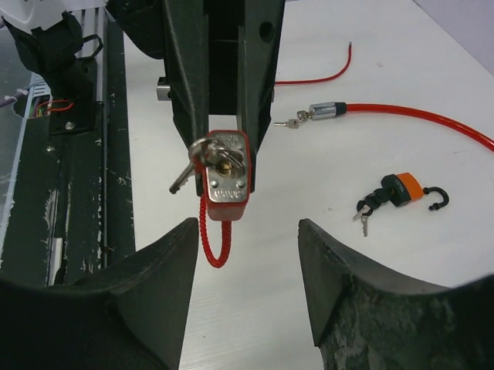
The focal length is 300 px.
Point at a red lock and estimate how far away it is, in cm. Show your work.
Pixel: (225, 181)
Edge pixels: (226, 130), (226, 220)
Apparent size = 220 - 130 = 90 px
Real size ≈ 3.8 cm
Distance = focal length × real size / apparent size = 300 × 3.8 / 90 = 12.7 cm
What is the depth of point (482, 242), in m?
0.40
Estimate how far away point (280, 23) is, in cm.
15.6
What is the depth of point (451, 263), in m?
0.38
